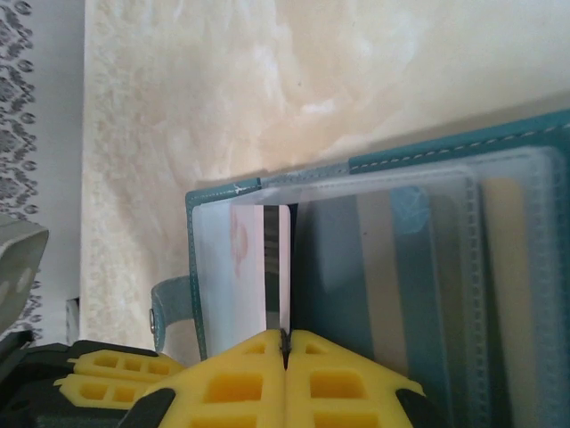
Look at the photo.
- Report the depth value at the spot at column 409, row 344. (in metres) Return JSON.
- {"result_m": 0.083}
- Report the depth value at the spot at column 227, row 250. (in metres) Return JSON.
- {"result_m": 0.144}
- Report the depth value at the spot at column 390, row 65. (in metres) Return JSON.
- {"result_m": 0.086}
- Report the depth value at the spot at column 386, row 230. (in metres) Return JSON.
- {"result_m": 0.085}
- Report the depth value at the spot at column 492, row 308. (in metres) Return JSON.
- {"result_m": 0.069}
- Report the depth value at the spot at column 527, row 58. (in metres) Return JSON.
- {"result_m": 0.065}
